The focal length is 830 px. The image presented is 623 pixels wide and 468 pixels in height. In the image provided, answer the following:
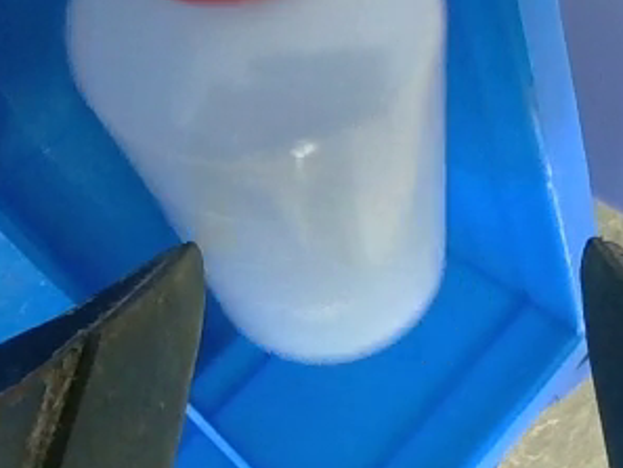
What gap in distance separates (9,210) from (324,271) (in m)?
0.071

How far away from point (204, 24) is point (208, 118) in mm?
14

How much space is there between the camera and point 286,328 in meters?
0.184

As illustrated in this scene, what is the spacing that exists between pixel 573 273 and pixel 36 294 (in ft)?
0.405

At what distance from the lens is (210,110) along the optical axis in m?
0.126

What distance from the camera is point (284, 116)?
0.125m

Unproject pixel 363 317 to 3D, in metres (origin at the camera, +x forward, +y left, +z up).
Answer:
(0.182, -0.012, -0.018)

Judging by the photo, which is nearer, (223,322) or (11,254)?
(11,254)

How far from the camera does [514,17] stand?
0.439ft

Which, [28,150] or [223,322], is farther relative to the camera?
[223,322]

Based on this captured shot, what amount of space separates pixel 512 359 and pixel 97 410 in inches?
5.16

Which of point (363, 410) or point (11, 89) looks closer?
point (11, 89)

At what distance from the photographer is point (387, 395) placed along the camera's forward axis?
0.707 feet

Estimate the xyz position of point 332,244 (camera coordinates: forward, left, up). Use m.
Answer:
(0.154, -0.004, -0.002)

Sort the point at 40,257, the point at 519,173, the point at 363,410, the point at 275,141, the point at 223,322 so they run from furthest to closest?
the point at 223,322
the point at 363,410
the point at 40,257
the point at 519,173
the point at 275,141

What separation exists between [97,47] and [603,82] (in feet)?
0.552

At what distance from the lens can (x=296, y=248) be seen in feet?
0.502

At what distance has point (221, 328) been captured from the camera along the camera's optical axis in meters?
0.239

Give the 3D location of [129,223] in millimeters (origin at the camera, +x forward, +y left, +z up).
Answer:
(204, 43, 3)

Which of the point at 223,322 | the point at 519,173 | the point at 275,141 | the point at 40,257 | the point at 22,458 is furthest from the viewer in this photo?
the point at 223,322

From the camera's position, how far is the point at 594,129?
0.245m

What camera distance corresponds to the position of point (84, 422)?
10.0cm
